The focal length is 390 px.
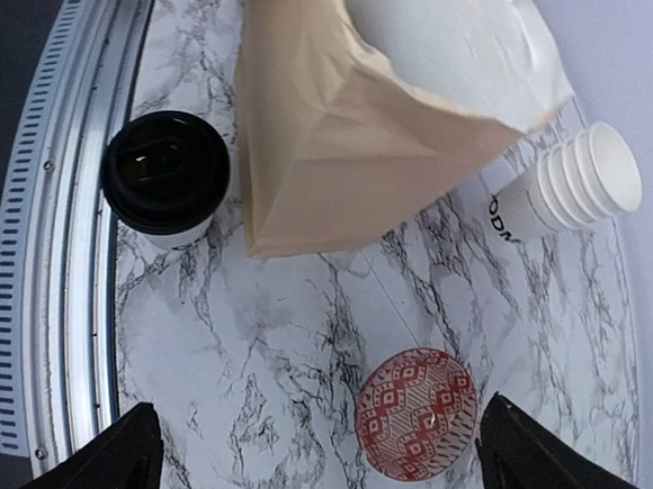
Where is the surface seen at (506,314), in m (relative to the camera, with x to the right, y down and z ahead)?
(0.208, 0.082, 0.414)

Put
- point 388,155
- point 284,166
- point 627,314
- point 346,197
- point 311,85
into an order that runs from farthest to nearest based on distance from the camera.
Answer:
point 627,314 → point 346,197 → point 284,166 → point 388,155 → point 311,85

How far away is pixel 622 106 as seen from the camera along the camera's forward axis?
1.667 ft

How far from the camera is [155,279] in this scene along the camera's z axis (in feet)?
1.047

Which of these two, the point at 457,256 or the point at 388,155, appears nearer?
the point at 388,155

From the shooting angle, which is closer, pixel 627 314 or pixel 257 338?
pixel 257 338

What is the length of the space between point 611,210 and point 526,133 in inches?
9.50

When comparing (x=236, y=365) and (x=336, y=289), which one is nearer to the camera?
(x=236, y=365)

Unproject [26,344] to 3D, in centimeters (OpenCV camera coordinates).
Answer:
(-26.9, 9.3, 26.9)

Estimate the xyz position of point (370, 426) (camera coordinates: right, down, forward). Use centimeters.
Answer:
(4.0, 16.4, 32.3)

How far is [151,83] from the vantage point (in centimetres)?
36.4

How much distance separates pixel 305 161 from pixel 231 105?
0.261 meters

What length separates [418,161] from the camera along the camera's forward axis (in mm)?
165

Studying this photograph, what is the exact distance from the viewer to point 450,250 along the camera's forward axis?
0.413 m

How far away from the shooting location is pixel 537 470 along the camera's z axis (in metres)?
0.066

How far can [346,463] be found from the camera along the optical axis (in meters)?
0.322

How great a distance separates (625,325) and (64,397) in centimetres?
73.3

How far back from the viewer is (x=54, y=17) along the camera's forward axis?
0.351 m

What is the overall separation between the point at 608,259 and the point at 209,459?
604 mm

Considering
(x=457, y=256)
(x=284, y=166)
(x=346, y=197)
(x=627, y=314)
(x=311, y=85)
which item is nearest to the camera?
(x=311, y=85)

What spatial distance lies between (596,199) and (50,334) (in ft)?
1.631

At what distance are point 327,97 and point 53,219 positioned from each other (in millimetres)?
315

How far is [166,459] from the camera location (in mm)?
280
